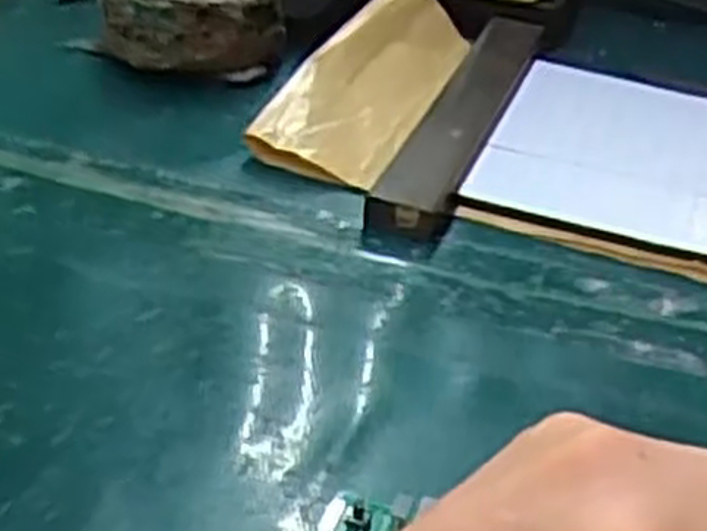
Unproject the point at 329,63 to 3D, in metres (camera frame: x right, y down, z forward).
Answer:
(-0.011, -0.096, 0.558)

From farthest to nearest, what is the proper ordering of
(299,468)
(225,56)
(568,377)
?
(225,56) > (568,377) > (299,468)

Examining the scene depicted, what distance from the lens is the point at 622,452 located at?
0.693ft

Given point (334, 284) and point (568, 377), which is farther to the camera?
point (334, 284)

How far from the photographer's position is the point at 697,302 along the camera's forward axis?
0.458 metres

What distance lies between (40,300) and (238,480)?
0.377ft

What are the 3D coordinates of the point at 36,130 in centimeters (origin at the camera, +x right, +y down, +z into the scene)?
(-14.2, -6.0, 51.6)

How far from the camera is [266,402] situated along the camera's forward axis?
0.386 m

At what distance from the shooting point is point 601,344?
0.424m

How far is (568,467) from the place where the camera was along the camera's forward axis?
8.21 inches

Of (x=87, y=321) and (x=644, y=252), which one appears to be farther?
(x=644, y=252)

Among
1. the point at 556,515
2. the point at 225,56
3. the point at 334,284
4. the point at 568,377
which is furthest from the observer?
the point at 225,56

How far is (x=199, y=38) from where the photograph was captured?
0.549m

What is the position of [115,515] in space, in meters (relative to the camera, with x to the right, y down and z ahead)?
(-0.071, 0.074, 0.337)

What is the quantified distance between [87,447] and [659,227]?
257mm

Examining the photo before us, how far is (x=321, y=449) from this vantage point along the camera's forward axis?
36.9 cm

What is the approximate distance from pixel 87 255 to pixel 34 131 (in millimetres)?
99

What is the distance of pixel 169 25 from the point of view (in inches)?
21.41

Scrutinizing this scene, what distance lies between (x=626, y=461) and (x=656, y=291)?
10.29 inches

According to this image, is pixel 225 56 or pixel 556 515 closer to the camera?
pixel 556 515

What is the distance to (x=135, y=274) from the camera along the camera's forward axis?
1.430 ft

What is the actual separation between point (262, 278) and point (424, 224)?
0.245ft

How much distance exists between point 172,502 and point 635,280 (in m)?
0.217
